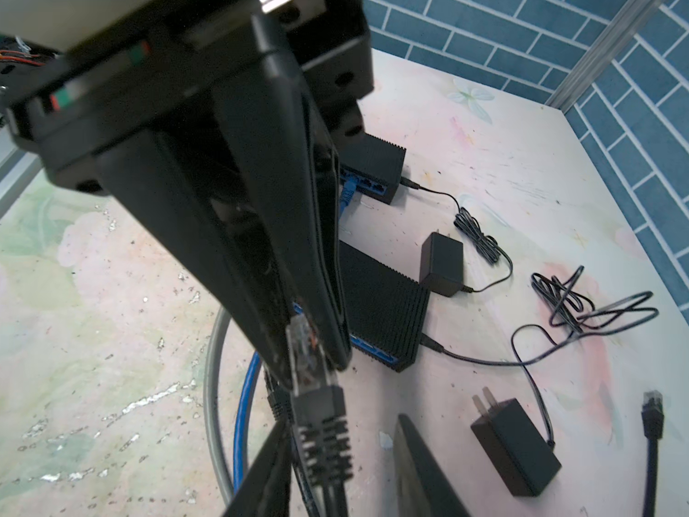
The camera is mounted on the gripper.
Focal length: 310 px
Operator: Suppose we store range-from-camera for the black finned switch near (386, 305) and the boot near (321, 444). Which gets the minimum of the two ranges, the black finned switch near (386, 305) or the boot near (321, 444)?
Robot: the boot
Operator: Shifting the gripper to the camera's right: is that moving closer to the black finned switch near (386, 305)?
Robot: yes
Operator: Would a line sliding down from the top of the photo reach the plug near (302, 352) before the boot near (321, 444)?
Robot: yes
